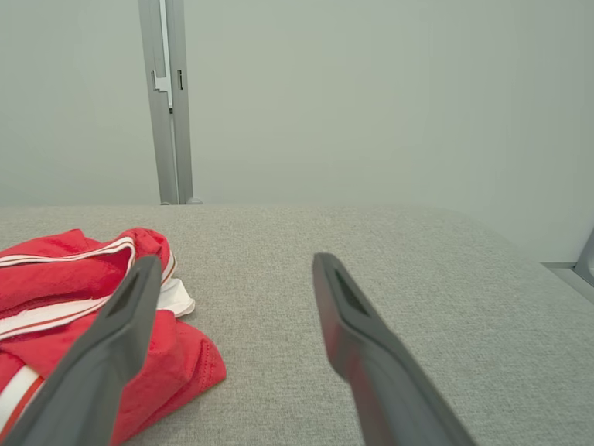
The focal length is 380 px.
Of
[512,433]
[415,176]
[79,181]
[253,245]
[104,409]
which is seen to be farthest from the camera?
[415,176]

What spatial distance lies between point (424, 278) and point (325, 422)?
0.190 metres

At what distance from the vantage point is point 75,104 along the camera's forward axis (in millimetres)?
674

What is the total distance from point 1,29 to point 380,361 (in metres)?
0.837

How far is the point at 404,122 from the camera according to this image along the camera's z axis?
2.672 feet

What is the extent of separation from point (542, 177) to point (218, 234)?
800mm

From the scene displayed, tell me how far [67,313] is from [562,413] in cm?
31.5

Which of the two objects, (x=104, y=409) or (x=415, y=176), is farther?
(x=415, y=176)

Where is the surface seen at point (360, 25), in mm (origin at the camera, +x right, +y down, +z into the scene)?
(111, -352, 721)

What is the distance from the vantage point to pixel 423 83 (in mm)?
786

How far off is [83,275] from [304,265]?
0.204m

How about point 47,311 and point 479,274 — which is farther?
point 479,274

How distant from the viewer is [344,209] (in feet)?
1.670

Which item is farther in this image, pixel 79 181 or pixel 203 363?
pixel 79 181

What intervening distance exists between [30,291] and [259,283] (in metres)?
0.185

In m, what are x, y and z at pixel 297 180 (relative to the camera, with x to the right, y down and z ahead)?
(-0.001, -0.089, 0.831)

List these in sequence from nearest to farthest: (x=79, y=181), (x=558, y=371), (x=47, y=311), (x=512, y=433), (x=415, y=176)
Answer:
1. (x=47, y=311)
2. (x=512, y=433)
3. (x=558, y=371)
4. (x=79, y=181)
5. (x=415, y=176)

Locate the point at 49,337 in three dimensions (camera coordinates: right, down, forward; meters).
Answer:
(-0.134, 0.063, 0.185)

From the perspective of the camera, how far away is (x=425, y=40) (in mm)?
753

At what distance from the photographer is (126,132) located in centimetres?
71.6

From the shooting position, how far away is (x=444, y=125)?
0.831 meters

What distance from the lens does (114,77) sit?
0.670 meters

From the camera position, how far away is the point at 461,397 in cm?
26.2
